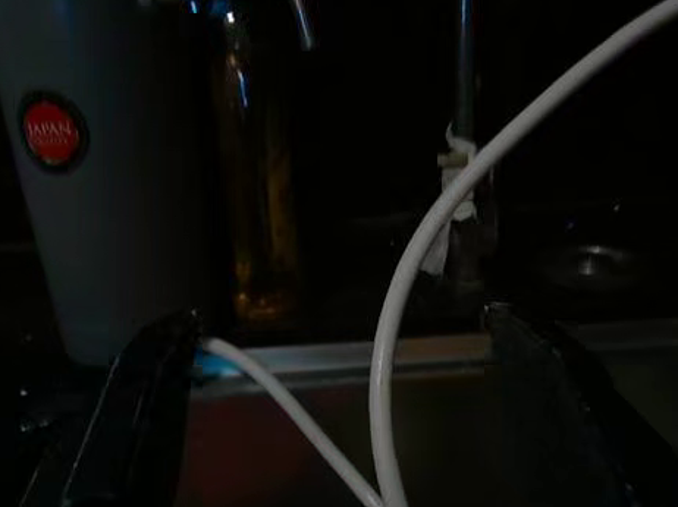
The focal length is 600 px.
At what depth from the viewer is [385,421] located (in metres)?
0.26

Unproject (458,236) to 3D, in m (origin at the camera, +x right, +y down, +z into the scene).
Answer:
(0.087, -0.013, 0.440)

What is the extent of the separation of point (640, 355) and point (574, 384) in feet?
1.23

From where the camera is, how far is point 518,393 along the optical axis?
9.6cm

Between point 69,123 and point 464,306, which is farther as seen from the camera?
point 464,306

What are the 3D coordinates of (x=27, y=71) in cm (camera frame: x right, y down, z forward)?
(-18.5, -10.8, 33.6)

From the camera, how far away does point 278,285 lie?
45.4cm

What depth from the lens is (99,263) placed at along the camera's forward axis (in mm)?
374

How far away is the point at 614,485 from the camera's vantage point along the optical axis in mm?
70

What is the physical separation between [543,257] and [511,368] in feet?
1.35

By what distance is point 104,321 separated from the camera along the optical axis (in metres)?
0.39

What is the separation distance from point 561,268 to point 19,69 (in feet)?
1.34

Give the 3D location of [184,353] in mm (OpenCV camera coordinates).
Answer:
(-25, 16, 93)

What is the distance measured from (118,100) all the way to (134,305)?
133 mm

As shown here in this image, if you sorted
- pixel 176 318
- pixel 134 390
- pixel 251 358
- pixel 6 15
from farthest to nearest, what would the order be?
1. pixel 251 358
2. pixel 6 15
3. pixel 176 318
4. pixel 134 390

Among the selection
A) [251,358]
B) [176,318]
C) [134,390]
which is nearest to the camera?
[134,390]

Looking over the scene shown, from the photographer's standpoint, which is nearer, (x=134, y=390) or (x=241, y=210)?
(x=134, y=390)

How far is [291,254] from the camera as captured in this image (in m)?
0.45

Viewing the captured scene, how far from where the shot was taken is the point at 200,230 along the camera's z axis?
1.337 ft

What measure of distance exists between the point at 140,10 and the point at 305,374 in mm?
255

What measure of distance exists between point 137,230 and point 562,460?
0.34 meters

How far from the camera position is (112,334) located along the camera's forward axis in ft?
1.27
